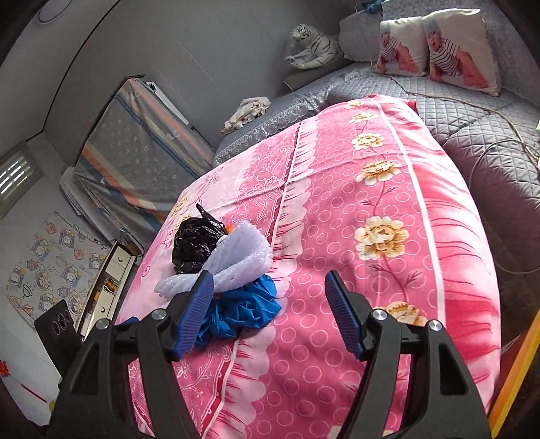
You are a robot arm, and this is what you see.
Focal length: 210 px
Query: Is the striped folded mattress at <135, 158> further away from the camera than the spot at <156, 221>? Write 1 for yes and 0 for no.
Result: 0
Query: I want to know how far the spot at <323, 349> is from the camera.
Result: 12.8 centimeters
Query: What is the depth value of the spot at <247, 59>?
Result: 170.6 centimeters
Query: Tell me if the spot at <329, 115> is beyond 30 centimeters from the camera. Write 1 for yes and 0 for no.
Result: 1
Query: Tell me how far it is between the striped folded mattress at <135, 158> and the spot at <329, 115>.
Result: 212.7 centimeters
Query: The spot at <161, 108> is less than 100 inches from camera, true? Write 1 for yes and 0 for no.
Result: 1
